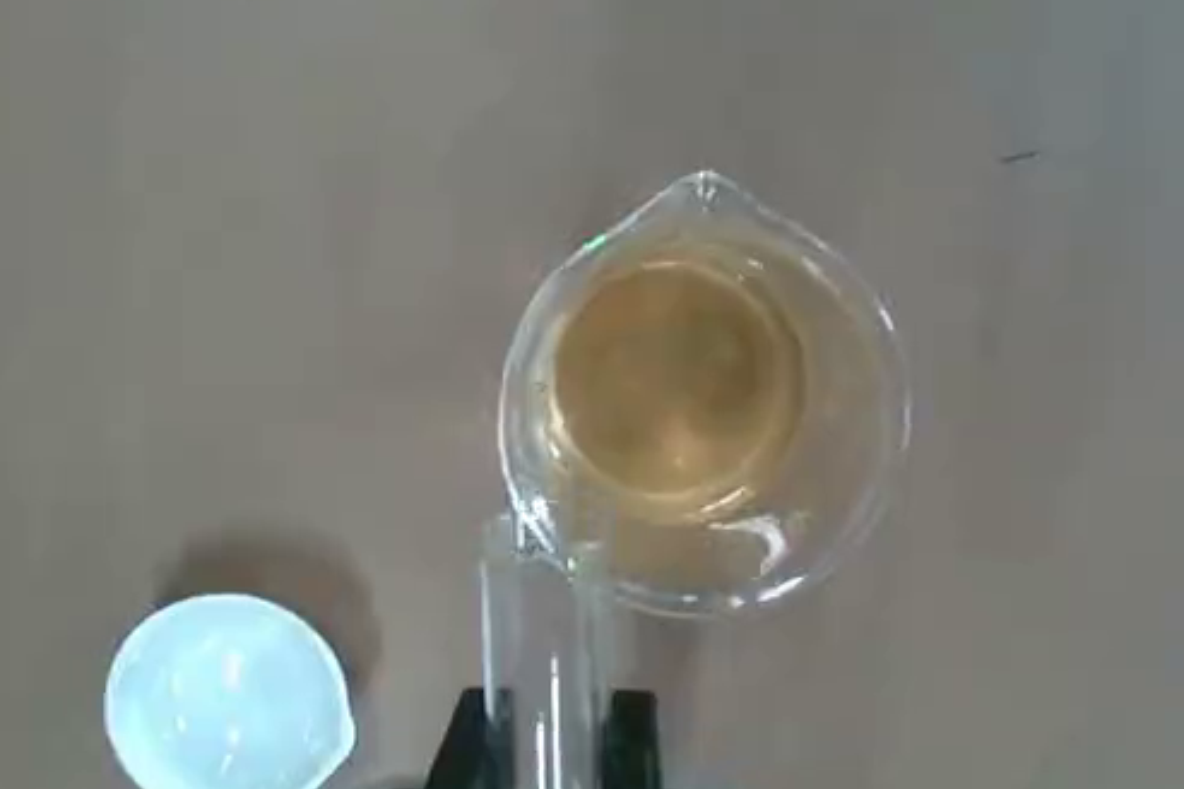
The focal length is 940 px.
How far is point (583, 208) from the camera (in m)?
0.263
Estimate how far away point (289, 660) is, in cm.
25.9
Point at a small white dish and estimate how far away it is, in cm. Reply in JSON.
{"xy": [229, 718], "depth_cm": 26.1}
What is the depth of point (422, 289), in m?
0.265
